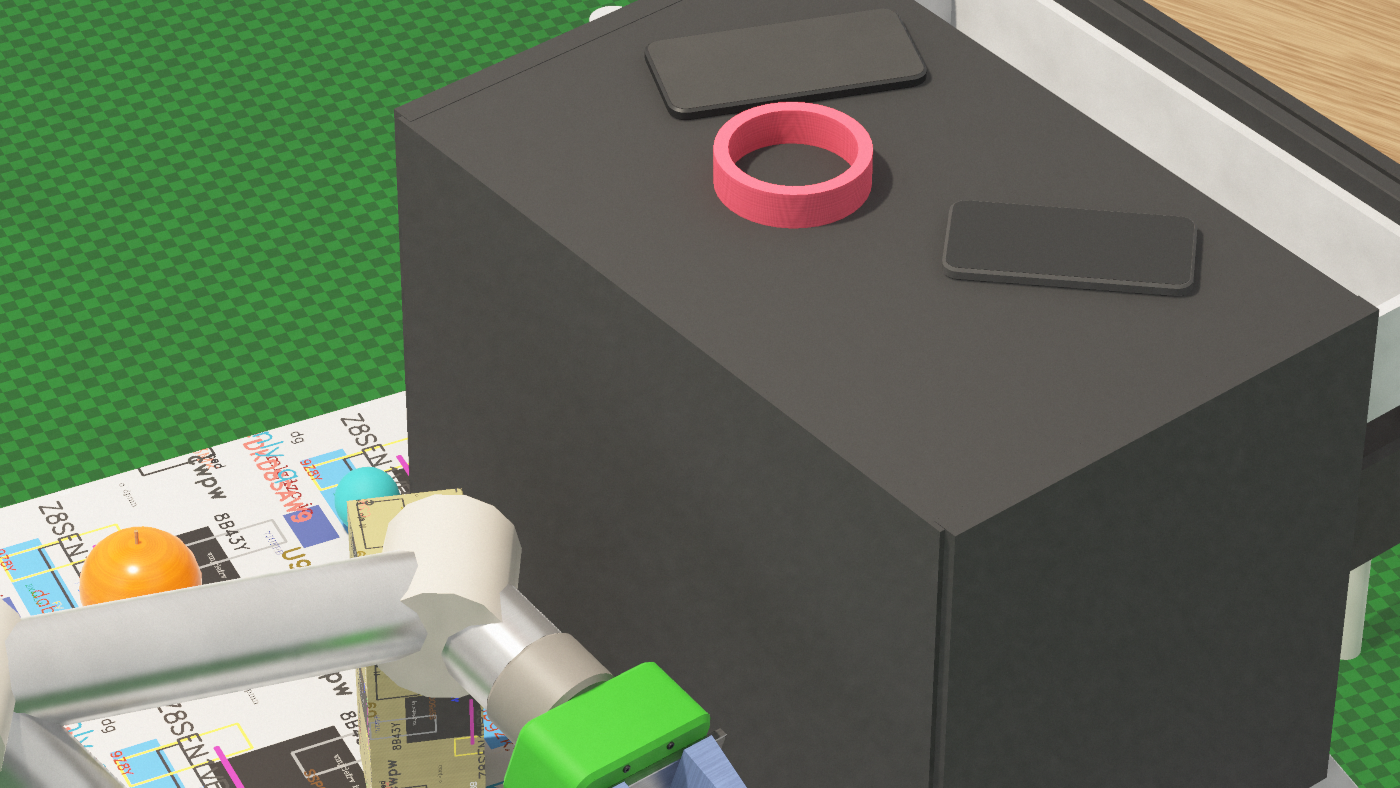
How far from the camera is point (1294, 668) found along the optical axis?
9.660 feet

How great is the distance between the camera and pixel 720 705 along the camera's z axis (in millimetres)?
2923

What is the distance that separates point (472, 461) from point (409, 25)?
1896mm

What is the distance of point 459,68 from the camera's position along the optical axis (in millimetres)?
4838

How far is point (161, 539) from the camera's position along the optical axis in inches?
121.97

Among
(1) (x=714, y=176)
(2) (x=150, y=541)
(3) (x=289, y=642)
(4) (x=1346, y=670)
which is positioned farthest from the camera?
(4) (x=1346, y=670)

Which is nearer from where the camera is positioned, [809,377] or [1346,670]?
[809,377]

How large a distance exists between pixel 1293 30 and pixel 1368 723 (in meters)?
0.57

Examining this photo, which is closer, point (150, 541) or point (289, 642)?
point (289, 642)

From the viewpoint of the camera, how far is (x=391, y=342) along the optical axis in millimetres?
4497

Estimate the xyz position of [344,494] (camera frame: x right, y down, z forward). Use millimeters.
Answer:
(-228, 65, 3187)

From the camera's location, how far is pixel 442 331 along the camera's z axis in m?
3.01

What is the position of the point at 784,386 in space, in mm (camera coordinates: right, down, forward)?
(47, -4, 2752)

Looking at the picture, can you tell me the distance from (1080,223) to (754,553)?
0.27m

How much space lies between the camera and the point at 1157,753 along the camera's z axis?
2.89m

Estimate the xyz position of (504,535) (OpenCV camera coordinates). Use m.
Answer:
(-0.110, 0.080, 2.801)

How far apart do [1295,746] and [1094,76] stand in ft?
1.44

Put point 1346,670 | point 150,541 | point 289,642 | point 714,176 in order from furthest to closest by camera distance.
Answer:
point 1346,670, point 150,541, point 714,176, point 289,642

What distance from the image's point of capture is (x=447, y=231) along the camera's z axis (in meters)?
2.96

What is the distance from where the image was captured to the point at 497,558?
2.78m

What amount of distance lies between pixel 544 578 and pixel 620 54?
0.32m

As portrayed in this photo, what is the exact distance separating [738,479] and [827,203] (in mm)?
177
